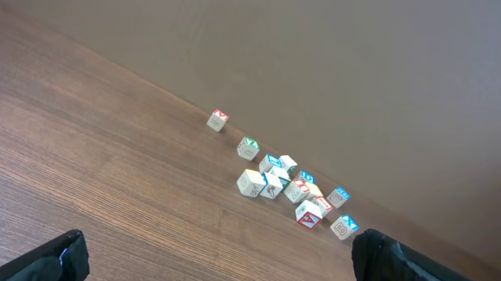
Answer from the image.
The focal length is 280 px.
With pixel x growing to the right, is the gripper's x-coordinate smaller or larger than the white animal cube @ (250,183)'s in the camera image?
Smaller.
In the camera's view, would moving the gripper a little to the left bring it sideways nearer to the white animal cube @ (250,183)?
No.
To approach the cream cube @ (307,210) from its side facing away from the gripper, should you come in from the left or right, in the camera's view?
Right.
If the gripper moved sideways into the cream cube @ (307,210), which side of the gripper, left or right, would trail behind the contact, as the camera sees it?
Left.
